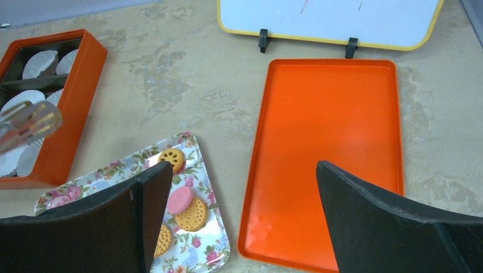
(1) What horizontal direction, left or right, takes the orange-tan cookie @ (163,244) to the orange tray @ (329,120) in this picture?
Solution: right
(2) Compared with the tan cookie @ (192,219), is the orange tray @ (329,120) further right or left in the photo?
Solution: right
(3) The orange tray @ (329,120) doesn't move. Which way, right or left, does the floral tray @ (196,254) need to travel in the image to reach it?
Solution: right
